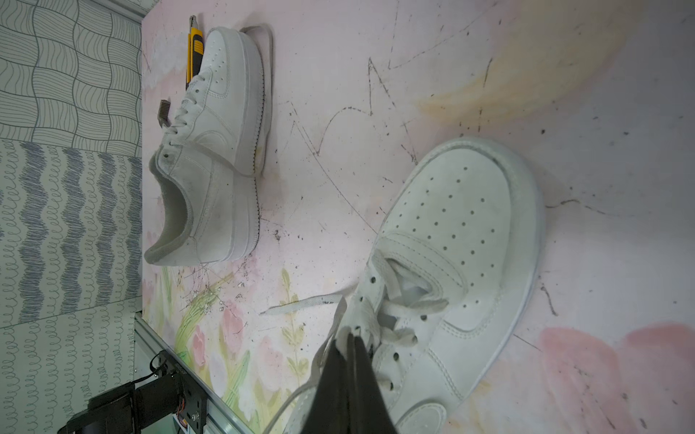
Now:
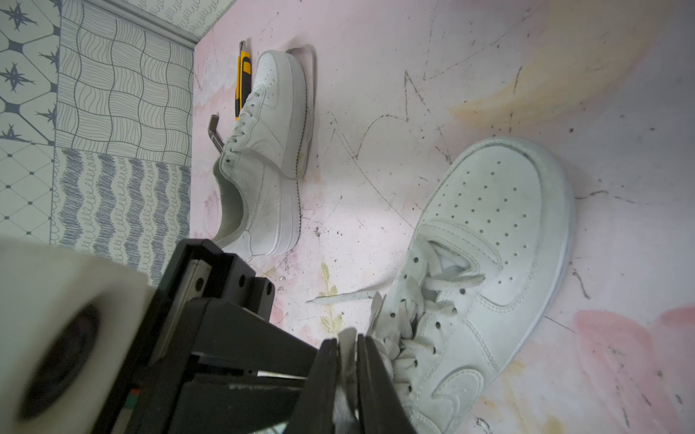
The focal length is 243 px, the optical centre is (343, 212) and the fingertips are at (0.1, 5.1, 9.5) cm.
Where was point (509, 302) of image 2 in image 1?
[474, 327]
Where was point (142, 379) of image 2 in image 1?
out of view
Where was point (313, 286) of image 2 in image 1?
[273, 295]
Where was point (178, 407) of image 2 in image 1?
out of view
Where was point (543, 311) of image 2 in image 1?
[510, 333]
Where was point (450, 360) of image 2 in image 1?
[410, 395]
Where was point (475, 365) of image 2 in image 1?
[437, 398]
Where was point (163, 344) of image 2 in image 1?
out of view
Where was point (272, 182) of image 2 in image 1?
[223, 180]
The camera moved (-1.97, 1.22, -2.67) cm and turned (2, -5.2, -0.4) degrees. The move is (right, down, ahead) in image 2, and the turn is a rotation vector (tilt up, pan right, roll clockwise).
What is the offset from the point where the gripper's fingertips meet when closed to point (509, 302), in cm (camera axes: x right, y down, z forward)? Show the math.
In image 1: (474, 327)
Lens distortion: small
Corrected for the turn = (474, 327) rotated by (-2, 5.2, 0.4) degrees = (506, 346)
Disparity in y = 346 - 302 = 44 px
Pixels from centre = 346 - 212 = 134 px
Depth = (focal length * move down - pixels from centre * move ahead) / disparity = (243 * 1.22 - 134 * (-2.67)) / 44 = (296.46 - (-357.78)) / 44 = 654.24 / 44 = 14.9 cm
Right of the camera ~ 10.2 cm
Down from the camera ~ 5.2 cm
Offset = (right, down, depth) - fingertips = (10.2, 5.2, 14.9) - (0.1, 5.1, 9.5) = (10.1, 0.1, 5.4) cm
Between the fingers? no
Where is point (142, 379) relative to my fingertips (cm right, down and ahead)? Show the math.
In image 1: out of view, so can't triangulate
Estimated depth ~ 9.0 cm
Right of the camera ~ -7.5 cm
Down from the camera ~ 5.8 cm
Offset = (right, down, depth) - fingertips = (-7.5, 5.8, 9.0) - (0.1, 5.1, 9.5) = (-7.6, 0.7, -0.5) cm
Between the fingers? no
